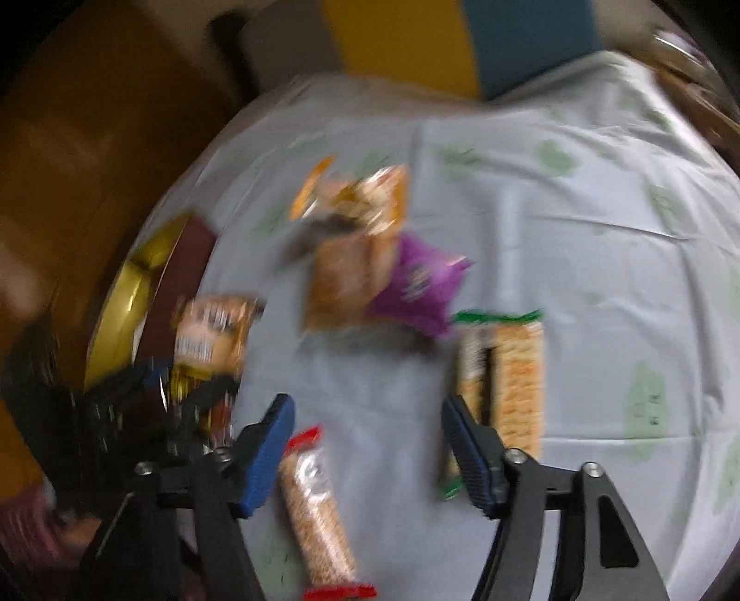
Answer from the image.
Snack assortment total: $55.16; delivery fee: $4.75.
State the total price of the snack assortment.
$55.16
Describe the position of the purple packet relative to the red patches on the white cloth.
The cloth's patches are green, not red.
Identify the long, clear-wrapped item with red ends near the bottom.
A packaged snack bar or roll
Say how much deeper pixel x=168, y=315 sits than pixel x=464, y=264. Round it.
about 7 cm
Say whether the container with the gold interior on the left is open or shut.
The container with the gold interior is open.
